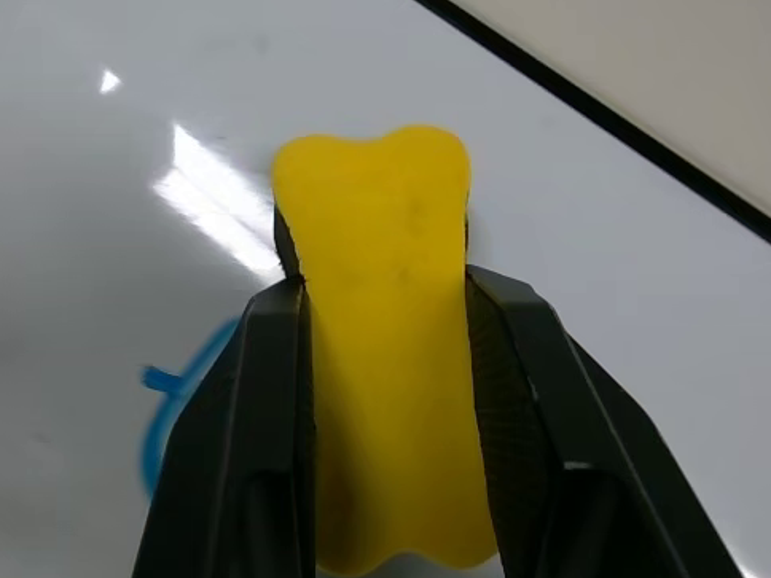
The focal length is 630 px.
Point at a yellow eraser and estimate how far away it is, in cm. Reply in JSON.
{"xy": [371, 207], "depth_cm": 9.6}
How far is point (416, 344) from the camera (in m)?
0.092
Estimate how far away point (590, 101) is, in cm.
12.4
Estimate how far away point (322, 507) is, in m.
0.088
